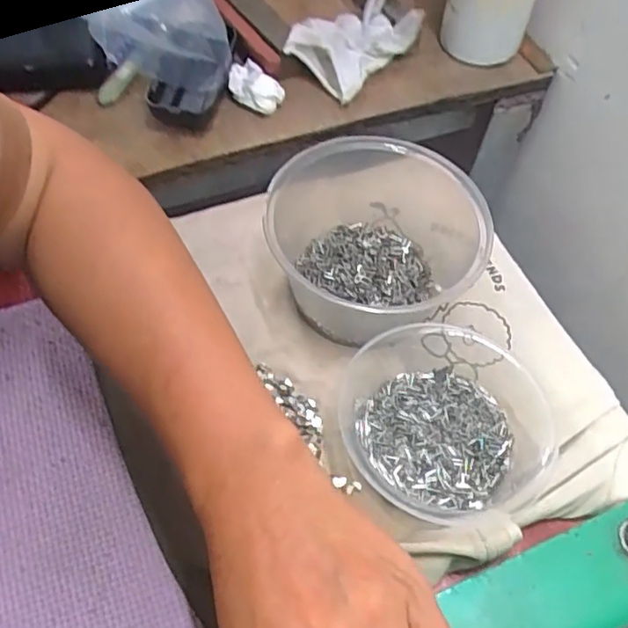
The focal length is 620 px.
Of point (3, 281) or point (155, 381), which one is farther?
point (3, 281)

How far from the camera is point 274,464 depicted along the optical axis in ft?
0.800

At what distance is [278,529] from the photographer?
226mm

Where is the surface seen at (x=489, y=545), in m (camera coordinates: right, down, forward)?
(0.093, 0.123, 0.326)

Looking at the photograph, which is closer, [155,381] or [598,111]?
[155,381]

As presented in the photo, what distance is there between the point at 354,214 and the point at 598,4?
218 mm

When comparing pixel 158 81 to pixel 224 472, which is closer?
pixel 224 472

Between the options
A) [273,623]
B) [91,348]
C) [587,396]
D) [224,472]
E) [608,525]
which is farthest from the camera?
[587,396]

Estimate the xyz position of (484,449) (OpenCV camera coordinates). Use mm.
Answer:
(101, 80, 364)

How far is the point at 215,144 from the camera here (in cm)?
46.7

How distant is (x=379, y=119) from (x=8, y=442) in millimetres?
355

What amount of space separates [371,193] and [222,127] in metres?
0.126

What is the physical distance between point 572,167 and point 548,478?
327 mm

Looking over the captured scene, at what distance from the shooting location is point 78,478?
14.12 inches

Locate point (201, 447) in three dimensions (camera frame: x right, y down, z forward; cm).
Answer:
(-4.5, 5.4, 24.7)

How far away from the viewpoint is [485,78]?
0.511m

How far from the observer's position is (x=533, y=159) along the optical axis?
1.917 ft

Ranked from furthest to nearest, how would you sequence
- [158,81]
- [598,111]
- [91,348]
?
1. [598,111]
2. [158,81]
3. [91,348]

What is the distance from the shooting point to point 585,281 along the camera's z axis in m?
0.607

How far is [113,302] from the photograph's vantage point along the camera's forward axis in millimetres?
272

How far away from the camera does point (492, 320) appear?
1.446 feet

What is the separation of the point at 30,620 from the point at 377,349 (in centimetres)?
25.3

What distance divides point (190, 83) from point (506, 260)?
0.276 m
